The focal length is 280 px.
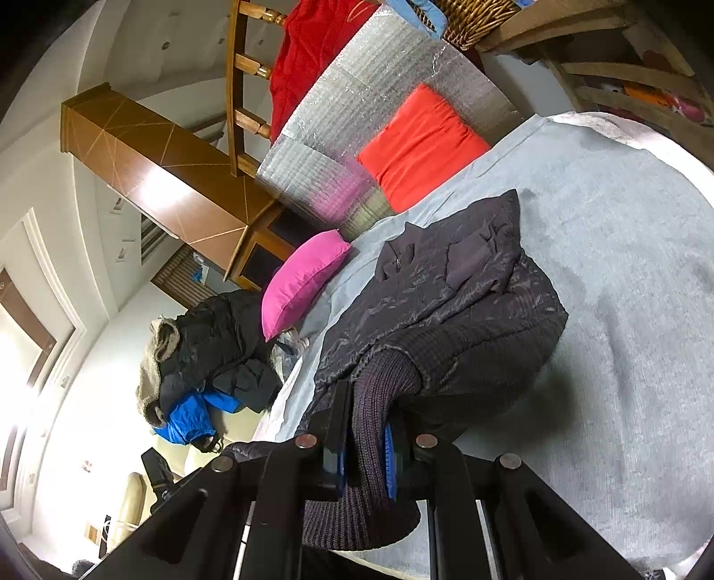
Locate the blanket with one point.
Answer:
(625, 312)

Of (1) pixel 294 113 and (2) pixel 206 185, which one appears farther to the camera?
(2) pixel 206 185

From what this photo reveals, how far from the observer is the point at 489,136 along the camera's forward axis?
0.744m

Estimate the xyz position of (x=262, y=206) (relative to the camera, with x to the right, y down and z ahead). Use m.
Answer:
(-0.460, -0.505, 1.147)

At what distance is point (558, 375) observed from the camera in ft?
0.665

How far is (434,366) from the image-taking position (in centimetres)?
11.2

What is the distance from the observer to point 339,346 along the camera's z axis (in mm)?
550

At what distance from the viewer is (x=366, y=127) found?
845 mm

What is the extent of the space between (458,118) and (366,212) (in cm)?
60.3

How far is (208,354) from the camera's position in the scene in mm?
835

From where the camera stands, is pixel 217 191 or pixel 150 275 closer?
pixel 217 191

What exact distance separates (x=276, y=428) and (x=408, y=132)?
103.0 cm

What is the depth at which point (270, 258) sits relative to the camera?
46.81 inches

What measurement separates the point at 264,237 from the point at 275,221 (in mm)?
110

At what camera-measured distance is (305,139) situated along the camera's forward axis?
913 mm

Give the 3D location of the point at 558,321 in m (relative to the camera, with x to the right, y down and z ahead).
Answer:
(0.193, 0.006, 0.219)

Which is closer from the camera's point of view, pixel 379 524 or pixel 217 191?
pixel 379 524

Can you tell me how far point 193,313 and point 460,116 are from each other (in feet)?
3.985
